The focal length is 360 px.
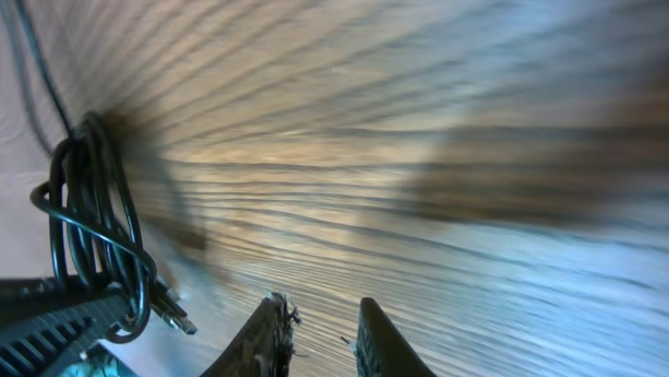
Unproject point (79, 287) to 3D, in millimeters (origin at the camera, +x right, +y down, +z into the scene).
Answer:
(-120, 47, 164)

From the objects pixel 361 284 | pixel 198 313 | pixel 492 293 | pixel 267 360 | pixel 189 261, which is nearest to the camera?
pixel 267 360

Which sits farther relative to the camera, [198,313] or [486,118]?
[198,313]

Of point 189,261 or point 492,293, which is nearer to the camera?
point 492,293

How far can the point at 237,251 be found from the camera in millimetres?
185

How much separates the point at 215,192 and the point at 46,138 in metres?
0.249

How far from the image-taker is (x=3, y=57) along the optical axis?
0.274 m

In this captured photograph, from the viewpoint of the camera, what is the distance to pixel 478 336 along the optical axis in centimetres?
11.3

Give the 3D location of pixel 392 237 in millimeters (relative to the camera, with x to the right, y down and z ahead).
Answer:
(19, 16, 116)

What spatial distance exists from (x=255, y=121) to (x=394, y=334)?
89 millimetres

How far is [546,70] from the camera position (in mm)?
70

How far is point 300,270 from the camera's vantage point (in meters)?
0.156

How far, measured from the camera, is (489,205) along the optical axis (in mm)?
91

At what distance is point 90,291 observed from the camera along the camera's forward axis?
163 millimetres

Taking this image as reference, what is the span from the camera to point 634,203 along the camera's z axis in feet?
0.236

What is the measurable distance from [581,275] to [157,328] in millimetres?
406

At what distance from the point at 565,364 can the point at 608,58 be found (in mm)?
81

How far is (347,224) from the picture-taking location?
0.410ft

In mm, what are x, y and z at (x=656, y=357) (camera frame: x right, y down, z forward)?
(75, 39, 84)

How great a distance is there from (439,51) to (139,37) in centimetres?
13.3

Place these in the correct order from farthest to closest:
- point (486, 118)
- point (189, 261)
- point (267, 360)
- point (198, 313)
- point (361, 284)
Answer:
point (198, 313)
point (189, 261)
point (361, 284)
point (486, 118)
point (267, 360)

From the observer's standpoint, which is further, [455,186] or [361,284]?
[361,284]

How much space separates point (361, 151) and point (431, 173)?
0.022 m
